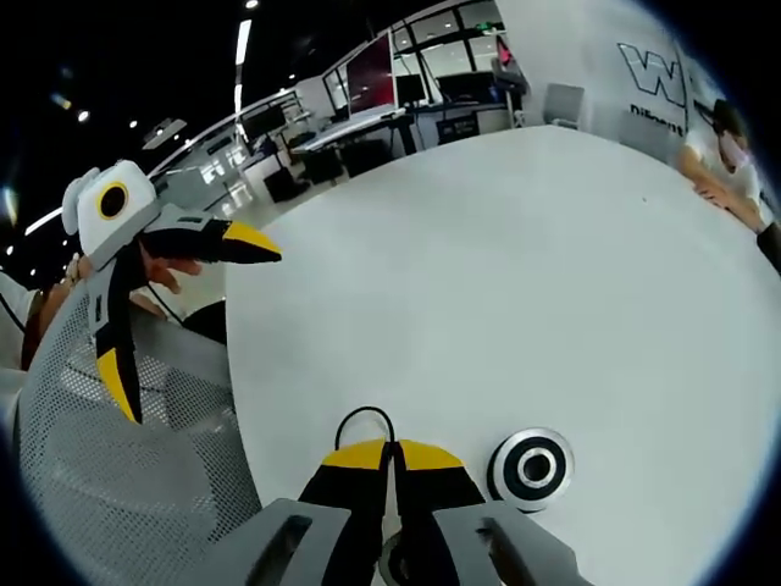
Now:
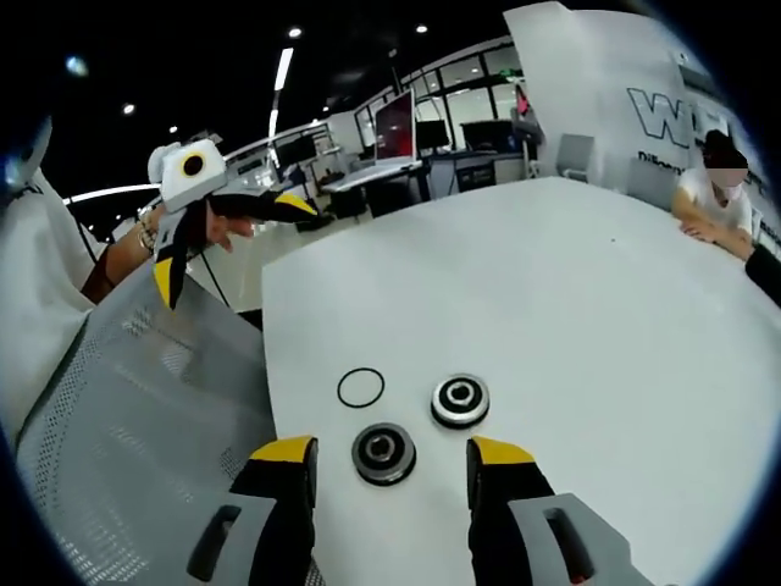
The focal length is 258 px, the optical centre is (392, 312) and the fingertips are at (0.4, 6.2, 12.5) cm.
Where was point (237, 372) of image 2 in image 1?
[204, 408]
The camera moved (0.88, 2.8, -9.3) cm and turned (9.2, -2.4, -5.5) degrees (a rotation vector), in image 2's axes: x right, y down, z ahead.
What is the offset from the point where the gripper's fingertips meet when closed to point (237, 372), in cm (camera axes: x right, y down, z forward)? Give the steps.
Match in image 1: (204, 408)
Lens distortion: too large to triangulate
Depth by eye: about 25.1 cm
Right of the camera: about -17.8 cm
Down from the camera: about 6.9 cm
Offset = (right, down, depth) - fingertips = (-17.8, 6.9, 25.1) - (0.4, 6.2, 12.5) = (-18.2, 0.7, 12.6) cm
Would closing now pinch that exact spot? no
